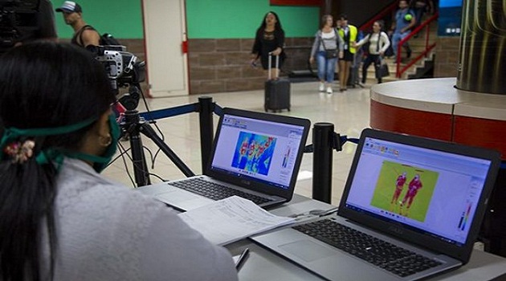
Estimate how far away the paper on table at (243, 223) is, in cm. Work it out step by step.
Opposite edges: (178, 214), (294, 221)
Physical size ≈ 33.0 cm
Size in pixels = sqrt((294 - 178)^2 + (221 - 214)^2) = 116 px
Focal length ≈ 500 px
Distance from the camera = focal length * physical size / size in pixels = 500 * 33.0 / 116 = 142.2 cm
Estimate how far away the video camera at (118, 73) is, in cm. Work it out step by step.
Opposite edges: (93, 45), (132, 109)
Physical size ≈ 33.5 cm
Size in pixels = sqrt((132 - 93)^2 + (109 - 45)^2) = 75 px
Distance from the camera = focal length * physical size / size in pixels = 500 * 33.5 / 75 = 223.3 cm
